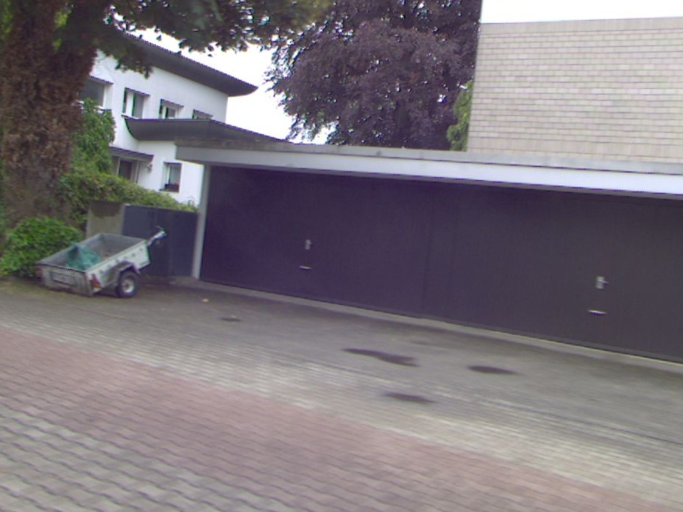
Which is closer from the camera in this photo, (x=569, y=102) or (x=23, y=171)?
(x=23, y=171)

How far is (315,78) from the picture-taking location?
34.0 m

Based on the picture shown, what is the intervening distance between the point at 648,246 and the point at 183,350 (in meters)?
6.87

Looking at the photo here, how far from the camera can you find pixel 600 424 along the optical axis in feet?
21.6

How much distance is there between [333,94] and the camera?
39.7 m

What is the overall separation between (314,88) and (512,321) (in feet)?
84.9

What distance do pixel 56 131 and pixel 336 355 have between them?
6.71 meters

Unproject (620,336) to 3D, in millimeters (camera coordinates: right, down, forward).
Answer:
(4017, 1120, 11258)

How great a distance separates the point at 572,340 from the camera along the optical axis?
11.6 m

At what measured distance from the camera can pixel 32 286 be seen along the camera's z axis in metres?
11.6

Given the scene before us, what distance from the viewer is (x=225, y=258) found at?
15.0 meters

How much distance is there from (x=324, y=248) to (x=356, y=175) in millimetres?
1380

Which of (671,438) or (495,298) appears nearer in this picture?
(671,438)

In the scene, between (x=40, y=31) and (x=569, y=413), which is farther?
(x=40, y=31)

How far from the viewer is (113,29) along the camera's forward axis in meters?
11.8

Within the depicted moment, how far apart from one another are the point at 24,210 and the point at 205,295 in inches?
123

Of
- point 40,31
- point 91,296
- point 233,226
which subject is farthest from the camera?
point 233,226

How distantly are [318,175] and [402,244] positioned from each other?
2058 mm

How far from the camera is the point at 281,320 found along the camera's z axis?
11.1 m

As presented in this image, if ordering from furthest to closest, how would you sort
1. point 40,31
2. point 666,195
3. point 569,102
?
1. point 569,102
2. point 40,31
3. point 666,195

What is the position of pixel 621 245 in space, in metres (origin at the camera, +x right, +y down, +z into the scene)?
(4.05, -0.15, 11.29)

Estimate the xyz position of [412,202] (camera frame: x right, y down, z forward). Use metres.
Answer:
(1.18, -0.86, 13.01)

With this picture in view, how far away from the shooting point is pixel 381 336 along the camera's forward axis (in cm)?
1039
